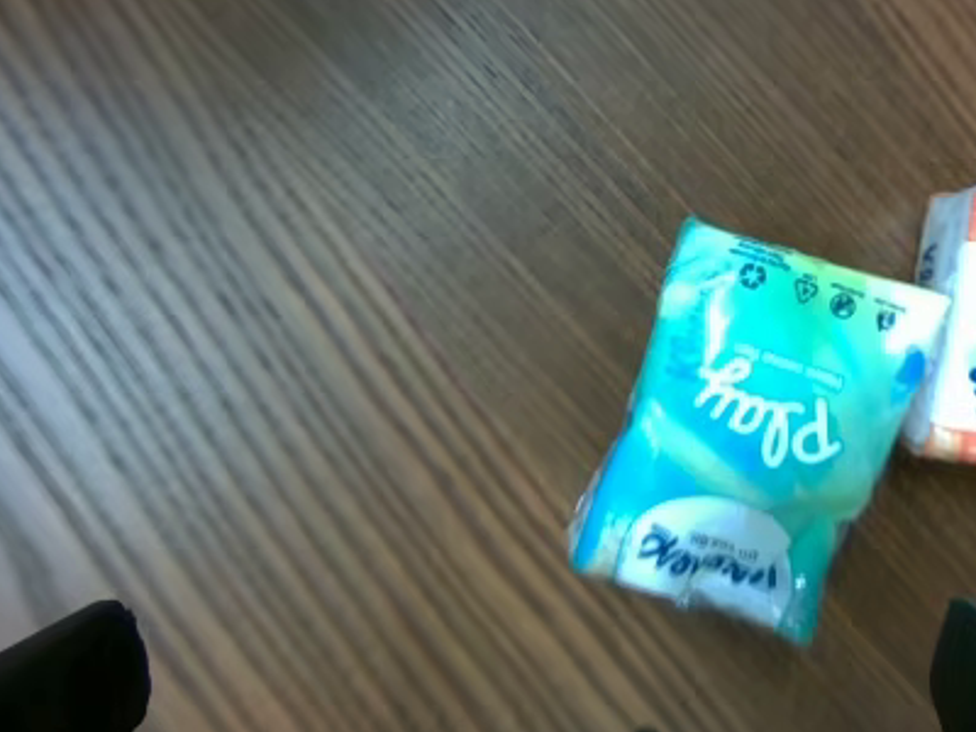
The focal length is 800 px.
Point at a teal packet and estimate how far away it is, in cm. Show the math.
Pixel: (796, 340)
Edges: (691, 605), (819, 262)
Size in the image = √((819 − 691)² + (605 − 262)²) = 366 px
Actual size ≈ 6.7 cm
Distance = focal length × actual size ÷ size in the image = 800 × 6.7 ÷ 366 = 14.6 cm
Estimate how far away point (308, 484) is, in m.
0.19
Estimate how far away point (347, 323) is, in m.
0.18
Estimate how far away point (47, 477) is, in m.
0.19
